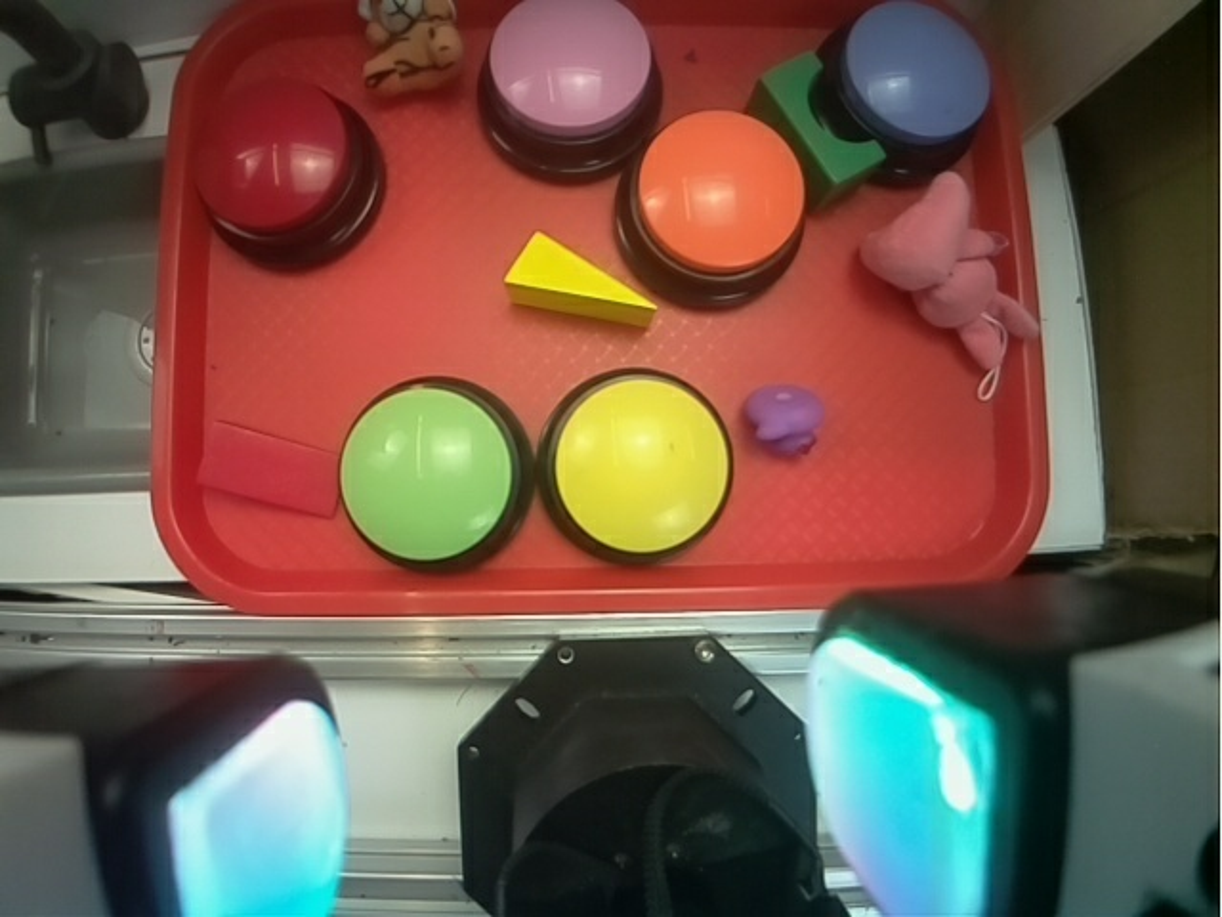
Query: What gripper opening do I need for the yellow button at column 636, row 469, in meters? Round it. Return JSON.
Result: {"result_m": 0.08}
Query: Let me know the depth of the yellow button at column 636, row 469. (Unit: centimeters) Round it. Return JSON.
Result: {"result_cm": 26}
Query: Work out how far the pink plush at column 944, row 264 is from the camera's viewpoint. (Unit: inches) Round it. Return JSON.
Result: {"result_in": 10}
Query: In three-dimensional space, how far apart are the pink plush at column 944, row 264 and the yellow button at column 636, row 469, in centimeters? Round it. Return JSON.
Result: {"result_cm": 16}
